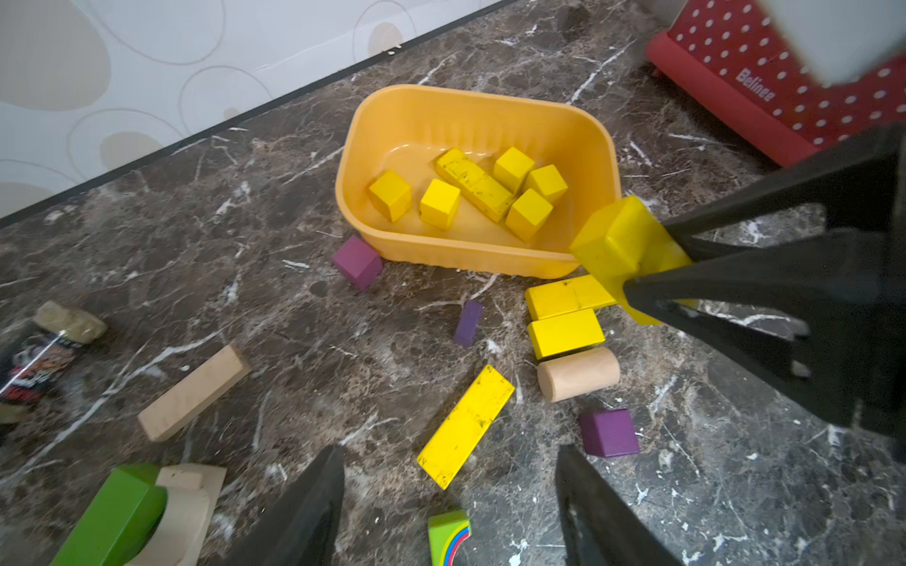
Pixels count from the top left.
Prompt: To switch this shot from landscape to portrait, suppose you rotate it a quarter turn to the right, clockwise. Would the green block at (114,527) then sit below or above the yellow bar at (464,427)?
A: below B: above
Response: B

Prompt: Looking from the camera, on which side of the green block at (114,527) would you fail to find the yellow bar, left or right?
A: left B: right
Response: A

